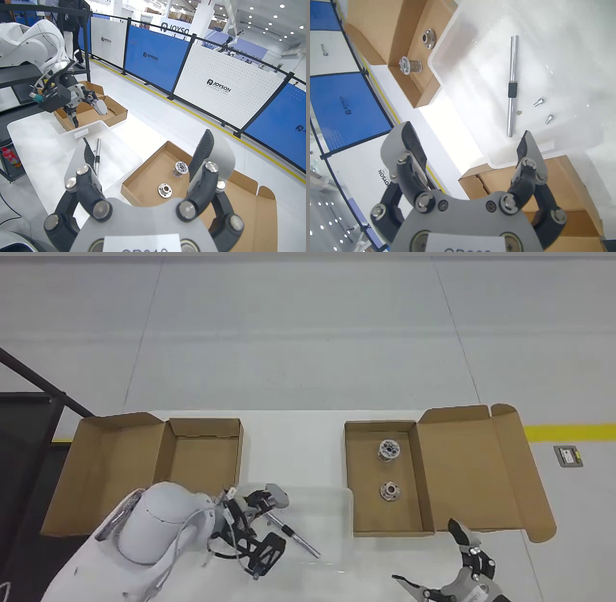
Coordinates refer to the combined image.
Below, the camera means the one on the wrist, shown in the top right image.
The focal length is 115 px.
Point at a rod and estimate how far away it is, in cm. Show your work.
Pixel: (514, 59)
Opposite edges: (509, 137), (515, 35)
Size in pixels = sqrt((515 - 509)**2 + (137 - 35)**2) = 102 px
Real size ~ 22.4 cm
Depth = focal length * real size / size in pixels = 115 * 22.4 / 102 = 25.3 cm
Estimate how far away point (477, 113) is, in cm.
31.9
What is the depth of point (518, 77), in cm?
24.5
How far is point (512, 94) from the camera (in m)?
0.24
